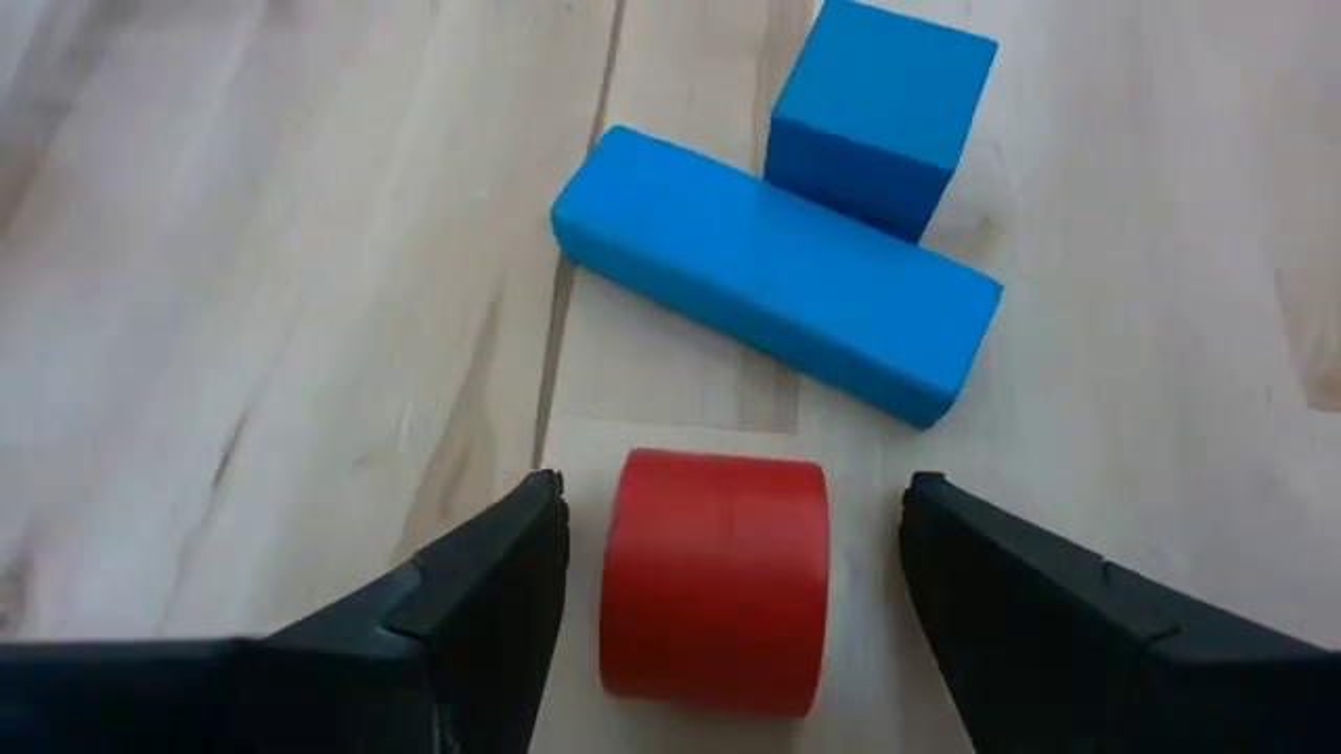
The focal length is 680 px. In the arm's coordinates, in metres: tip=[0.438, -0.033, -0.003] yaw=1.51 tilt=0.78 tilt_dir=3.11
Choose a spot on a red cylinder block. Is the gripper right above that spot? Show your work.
Red cylinder block: pixel (713, 577)
Where the gripper would land: (738, 501)
Offset right in the image ≈ -0.005 m
Offset up in the image ≈ -0.014 m
Image right, in the arm's axes = (cos(yaw), sin(yaw)) = (cos(1.51), sin(1.51)) = (0.061, 0.998)
Image up, in the arm's axes = (-sin(yaw), cos(yaw)) = (-0.998, 0.061)
Move = offset right · image right + offset up · image up = -0.005 · (0.061, 0.998) + (-0.014) · (-0.998, 0.061) = (0.014, -0.006) m
Target = tip + move = (0.438, -0.033) + (0.014, -0.006) = (0.452, -0.039) m
Distance to move = √(0.014² + (-0.006)²) = 0.015 m
Lined up (within 0.02 m)? 0.015 < 0.02, so yes
